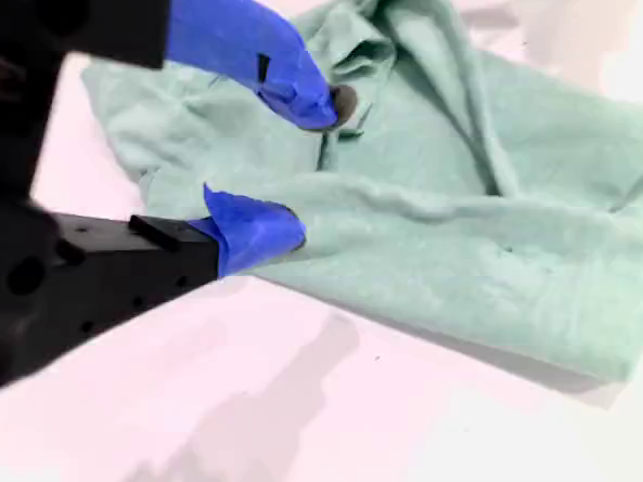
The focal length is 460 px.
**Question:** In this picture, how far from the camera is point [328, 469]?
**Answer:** 16.7 cm

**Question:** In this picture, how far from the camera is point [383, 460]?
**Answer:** 16.4 cm

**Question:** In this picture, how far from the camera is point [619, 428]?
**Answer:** 15.1 cm

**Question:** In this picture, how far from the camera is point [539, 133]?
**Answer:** 19.2 cm

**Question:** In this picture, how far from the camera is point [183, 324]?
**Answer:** 21.3 cm

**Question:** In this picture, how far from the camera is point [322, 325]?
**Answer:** 19.6 cm

